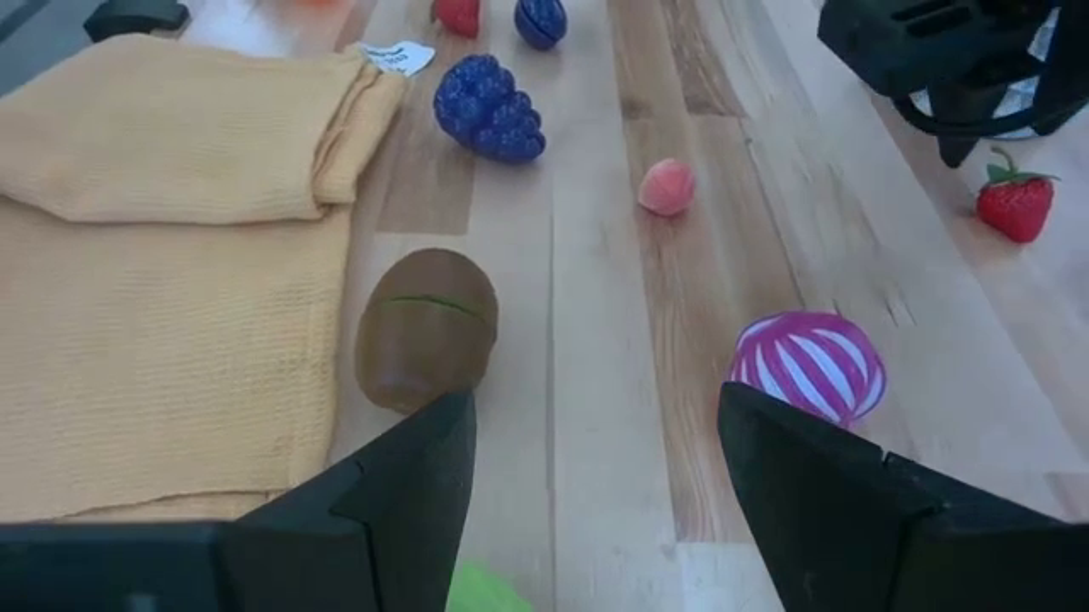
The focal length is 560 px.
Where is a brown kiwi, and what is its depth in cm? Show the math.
Pixel: (426, 340)
Edges: (402, 412), (452, 251)
Size in the image = √((452 - 402)² + (412 - 251)²) = 169 px
Actual size ≈ 6.3 cm
Depth = focal length · actual size / size in the image = 560 · 6.3 / 169 = 20.9 cm
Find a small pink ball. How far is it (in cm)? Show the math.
Pixel: (667, 189)
Edges: (656, 212), (681, 162)
Size in the image = √((681 - 656)² + (212 - 162)²) = 56 px
Actual size ≈ 2.8 cm
Depth = focal length · actual size / size in the image = 560 · 2.8 / 56 = 28.0 cm
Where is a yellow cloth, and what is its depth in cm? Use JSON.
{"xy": [167, 317], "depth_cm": 23.0}
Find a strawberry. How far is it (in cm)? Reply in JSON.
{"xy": [1018, 192], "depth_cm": 28.8}
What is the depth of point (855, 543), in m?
0.066
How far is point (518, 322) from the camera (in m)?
0.251
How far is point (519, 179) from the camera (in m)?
0.307
